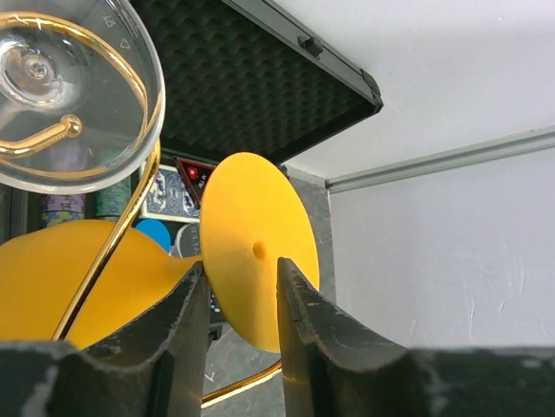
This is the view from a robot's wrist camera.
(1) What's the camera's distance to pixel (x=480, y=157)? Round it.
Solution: Around 75 cm.
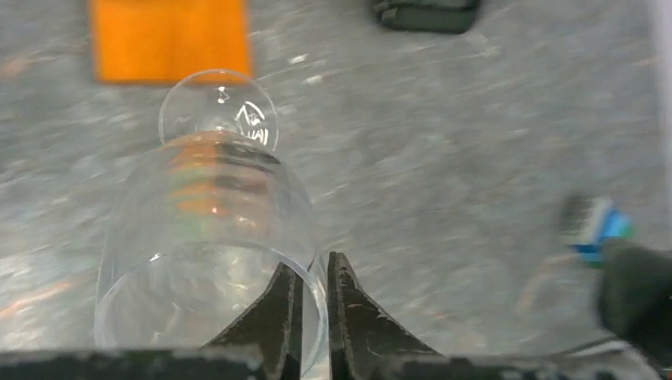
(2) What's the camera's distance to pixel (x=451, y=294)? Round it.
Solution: Around 51 cm.
